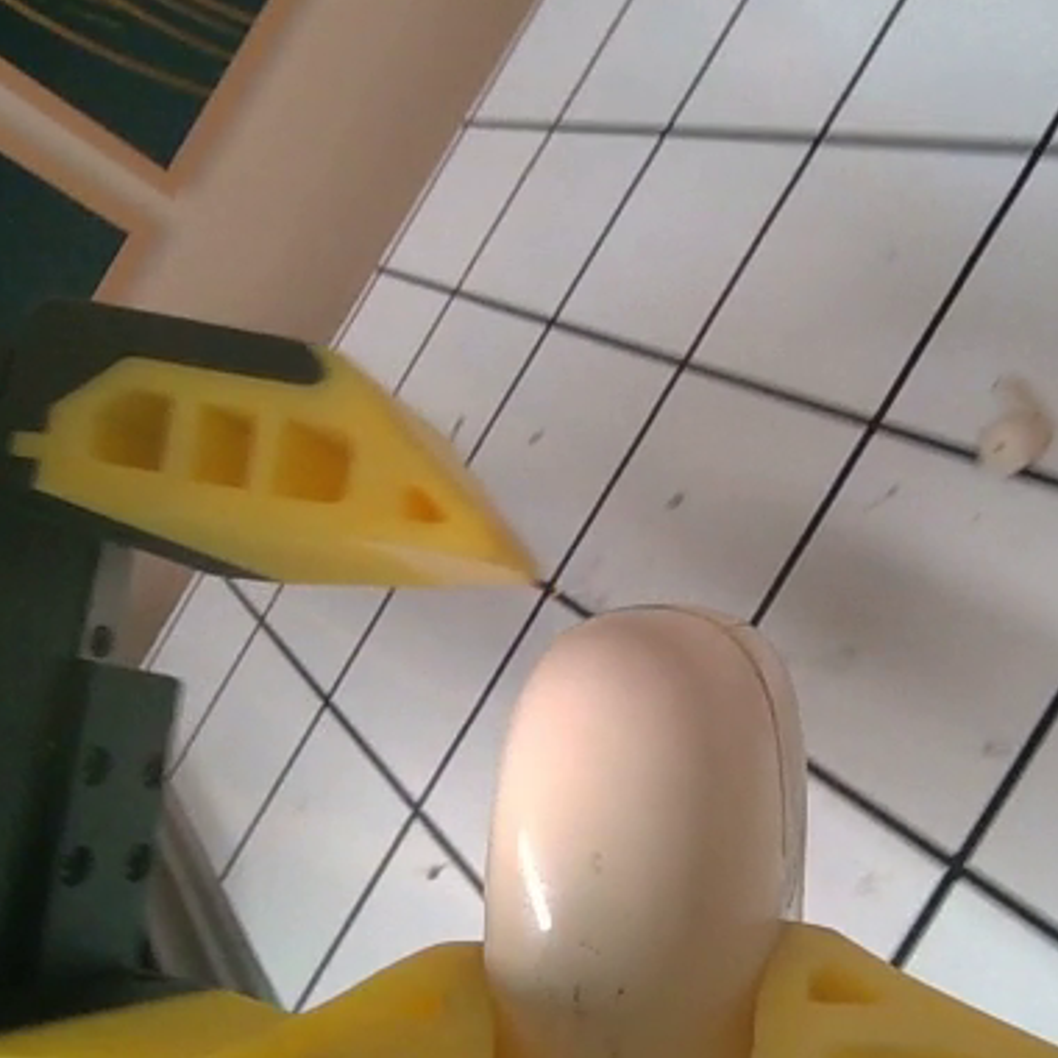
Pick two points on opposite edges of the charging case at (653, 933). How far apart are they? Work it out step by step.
Physical size ≈ 2.2 cm
Endpoints: (486, 925), (778, 939)
Apparent size = √((778 - 486)² + (939 - 925)²) = 292 px
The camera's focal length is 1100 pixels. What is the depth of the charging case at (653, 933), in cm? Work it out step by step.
Distance = focal length × physical size / apparent size = 1100 × 2.2 / 292 = 8.3 cm
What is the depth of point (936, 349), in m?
0.339
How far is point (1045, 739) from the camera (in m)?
0.269
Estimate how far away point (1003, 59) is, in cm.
36.7
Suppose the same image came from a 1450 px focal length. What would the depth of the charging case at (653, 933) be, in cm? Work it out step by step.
Distance = focal length × physical size / apparent size = 1450 × 2.2 / 292 = 10.9 cm
